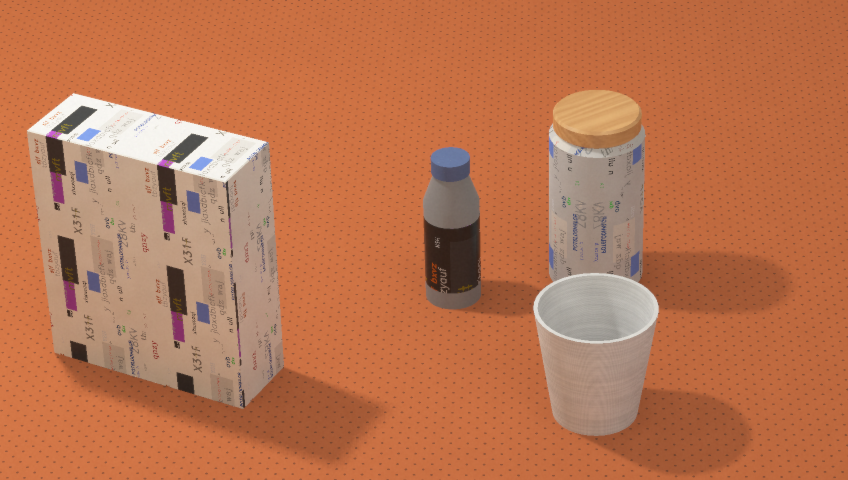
Question: Determine the physical width of the box. Report lengths in feet. Digits only.
Answer: 0.6

Question: Next: overall length of the cup. Report lengths in feet. Digits only.
Answer: 0.4

Question: How long would the bottle be if I held it up to a ruler in feet? Digits only.
Answer: 0.4

Question: Does the cup fit in 0.45 ft of space side to side? Return a boolean.
Answer: true

Question: For the bottle, is its width over 0.3 ft? Return a boolean.
Answer: false

Question: How far is the jar near (596, 186) from the box near (158, 248) in feet? Digits only.
Answer: 1.1

